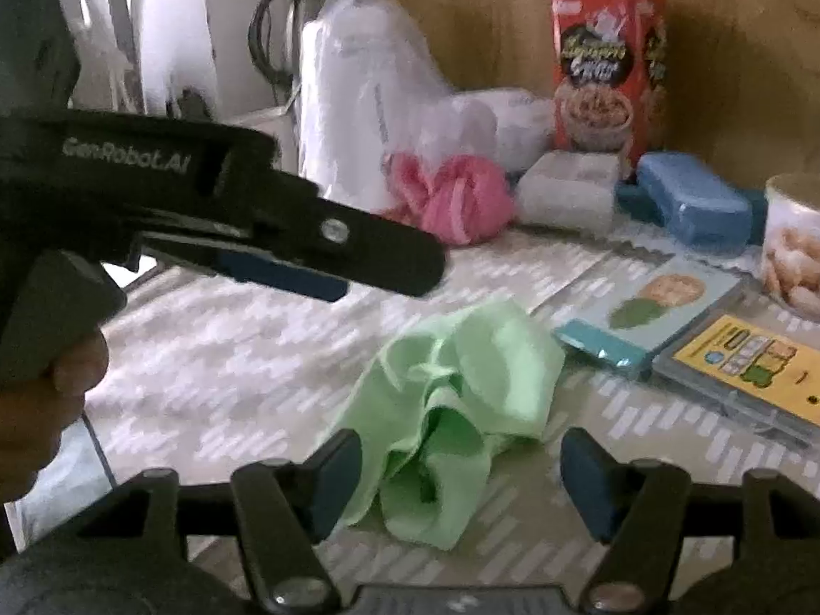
> With pixel columns counted from the left edge, is the centre column minus the red snack box at (609,26)'s column negative or positive?
negative
> Someone sees this photo directly on a screen. Which half, left or right, should they look at to find the red snack box at (609,26)?
right
